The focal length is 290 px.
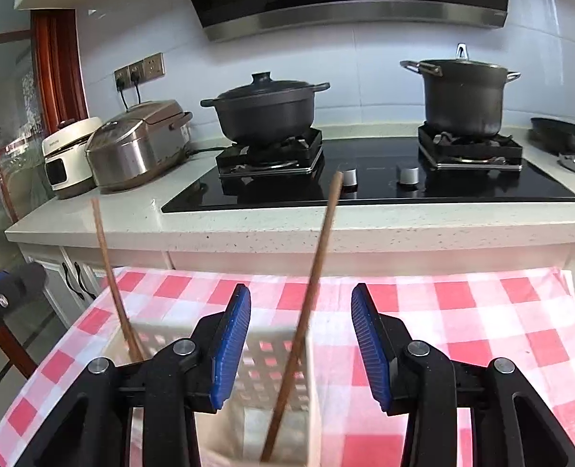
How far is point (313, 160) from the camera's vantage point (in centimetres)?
61.1

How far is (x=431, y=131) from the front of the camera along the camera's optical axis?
584 mm

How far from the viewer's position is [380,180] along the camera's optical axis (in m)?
0.500

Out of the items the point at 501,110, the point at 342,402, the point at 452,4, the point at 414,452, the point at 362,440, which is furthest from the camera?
the point at 452,4

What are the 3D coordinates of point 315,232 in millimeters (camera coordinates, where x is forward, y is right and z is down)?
(395, 37, -2)

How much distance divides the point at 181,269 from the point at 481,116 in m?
0.659

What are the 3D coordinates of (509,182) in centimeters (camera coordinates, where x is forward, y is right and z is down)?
(43.2, 41.6, -9.2)

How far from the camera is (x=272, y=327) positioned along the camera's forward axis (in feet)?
0.595

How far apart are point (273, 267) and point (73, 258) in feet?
1.869

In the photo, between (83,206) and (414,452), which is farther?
(83,206)

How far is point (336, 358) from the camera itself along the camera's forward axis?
0.314 metres

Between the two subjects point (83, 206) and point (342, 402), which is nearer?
point (342, 402)

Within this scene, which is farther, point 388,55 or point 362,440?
point 388,55

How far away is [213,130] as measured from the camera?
3.215 feet

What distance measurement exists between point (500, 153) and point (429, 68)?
0.755 ft

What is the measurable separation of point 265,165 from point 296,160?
0.067m

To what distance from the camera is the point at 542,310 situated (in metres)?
0.283

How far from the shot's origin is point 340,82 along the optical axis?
0.814 m

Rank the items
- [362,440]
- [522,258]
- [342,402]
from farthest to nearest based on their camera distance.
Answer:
[522,258] > [342,402] > [362,440]

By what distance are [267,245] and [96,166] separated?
0.611 meters

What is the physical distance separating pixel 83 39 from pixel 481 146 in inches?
60.53

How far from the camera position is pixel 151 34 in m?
0.821

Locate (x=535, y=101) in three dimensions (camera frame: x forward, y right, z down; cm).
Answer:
(65.5, 84.5, -44.3)
